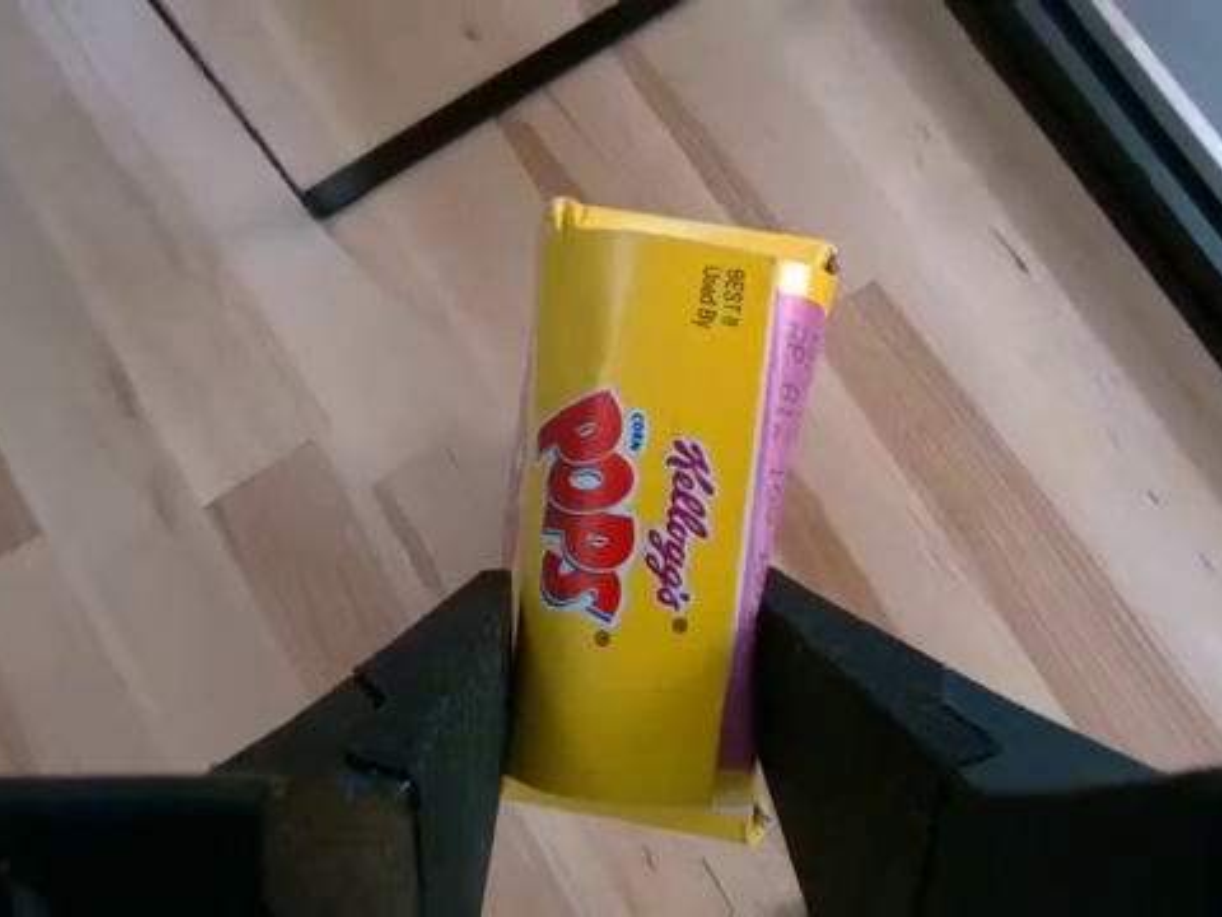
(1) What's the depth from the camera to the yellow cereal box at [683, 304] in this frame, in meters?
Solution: Depth: 0.095 m.
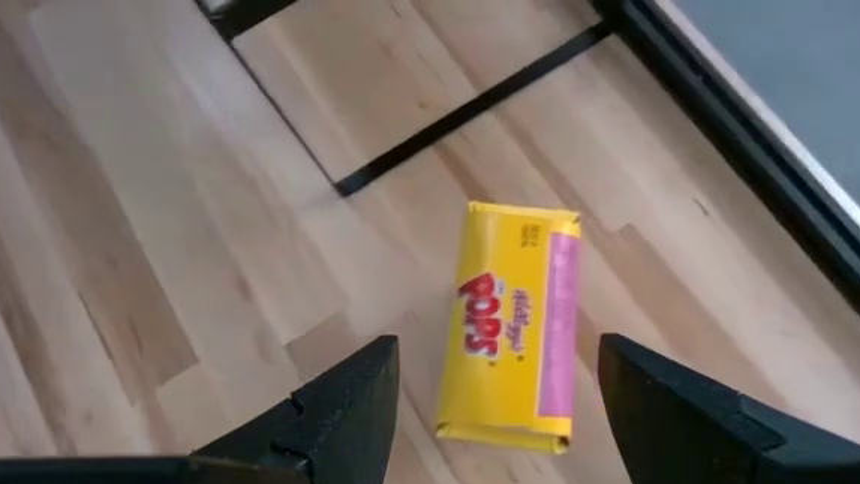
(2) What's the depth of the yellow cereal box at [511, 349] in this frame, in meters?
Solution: Depth: 0.142 m.
